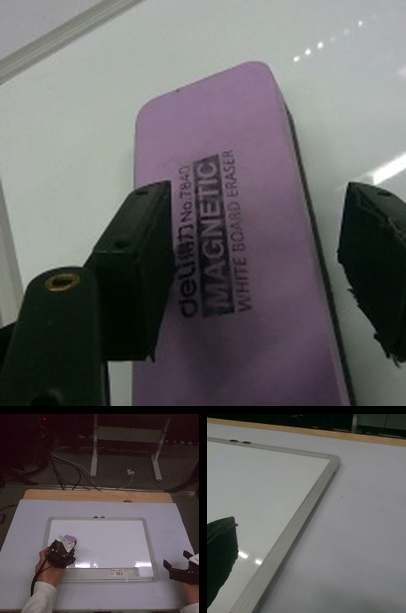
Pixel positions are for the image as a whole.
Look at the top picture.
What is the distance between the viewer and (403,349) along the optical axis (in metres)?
0.070

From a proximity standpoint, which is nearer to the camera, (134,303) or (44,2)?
(134,303)

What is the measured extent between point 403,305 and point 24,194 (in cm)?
15.8

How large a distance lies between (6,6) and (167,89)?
0.170 metres

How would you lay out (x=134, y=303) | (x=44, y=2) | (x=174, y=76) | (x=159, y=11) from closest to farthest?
(x=134, y=303) < (x=174, y=76) < (x=159, y=11) < (x=44, y=2)

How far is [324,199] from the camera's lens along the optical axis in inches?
5.27

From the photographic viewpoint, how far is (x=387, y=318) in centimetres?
7.4

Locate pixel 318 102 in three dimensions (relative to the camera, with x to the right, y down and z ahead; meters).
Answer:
(0.046, -0.040, 0.152)

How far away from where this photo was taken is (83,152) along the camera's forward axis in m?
0.175

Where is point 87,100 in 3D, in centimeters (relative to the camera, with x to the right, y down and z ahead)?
(-5.5, -4.9, 18.9)

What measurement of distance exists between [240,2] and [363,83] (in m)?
0.078

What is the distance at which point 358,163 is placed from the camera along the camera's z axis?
13.6cm

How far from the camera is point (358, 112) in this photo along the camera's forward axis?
14.4cm

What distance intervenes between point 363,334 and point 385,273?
0.048m

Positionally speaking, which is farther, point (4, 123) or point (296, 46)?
point (4, 123)

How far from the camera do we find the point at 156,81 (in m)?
0.181

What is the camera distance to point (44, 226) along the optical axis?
0.164 meters
